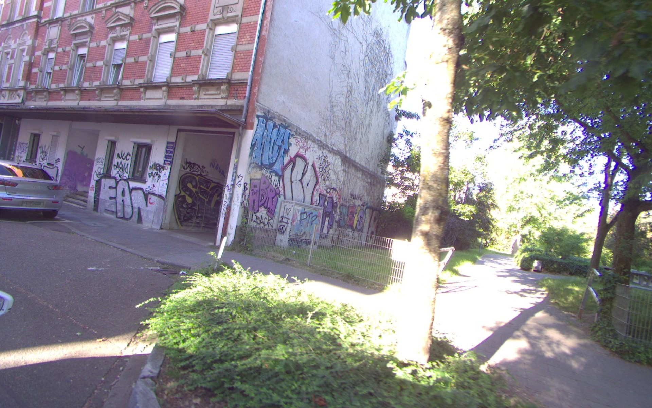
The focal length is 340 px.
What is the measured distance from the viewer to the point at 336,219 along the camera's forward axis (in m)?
15.1

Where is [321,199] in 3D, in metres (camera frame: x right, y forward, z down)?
(-0.24, 13.77, -0.54)

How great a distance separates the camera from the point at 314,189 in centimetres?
1308

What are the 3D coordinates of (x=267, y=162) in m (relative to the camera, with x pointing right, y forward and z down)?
(-1.87, 10.39, -1.50)

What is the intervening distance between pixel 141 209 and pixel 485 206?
29.2 metres

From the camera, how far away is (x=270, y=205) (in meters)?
10.9

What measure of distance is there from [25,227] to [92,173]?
5.20 meters

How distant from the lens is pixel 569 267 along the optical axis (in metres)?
20.8

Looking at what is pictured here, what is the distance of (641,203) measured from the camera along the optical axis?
35.8 feet

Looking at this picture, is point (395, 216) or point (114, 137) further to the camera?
point (395, 216)

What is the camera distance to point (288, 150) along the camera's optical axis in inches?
442

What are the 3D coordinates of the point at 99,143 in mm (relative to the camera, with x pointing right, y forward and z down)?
(-9079, 13347, -2666)

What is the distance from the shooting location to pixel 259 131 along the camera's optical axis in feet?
32.5

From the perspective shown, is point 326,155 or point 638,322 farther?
point 326,155

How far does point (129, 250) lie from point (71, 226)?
10.2 ft

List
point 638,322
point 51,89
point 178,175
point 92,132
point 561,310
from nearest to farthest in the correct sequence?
point 638,322, point 561,310, point 178,175, point 92,132, point 51,89

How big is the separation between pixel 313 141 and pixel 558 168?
1139cm

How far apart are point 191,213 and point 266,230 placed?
171 inches

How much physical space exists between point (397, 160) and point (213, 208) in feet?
31.2

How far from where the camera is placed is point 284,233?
11010mm

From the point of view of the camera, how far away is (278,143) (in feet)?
35.2

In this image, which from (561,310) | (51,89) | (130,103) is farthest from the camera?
(51,89)
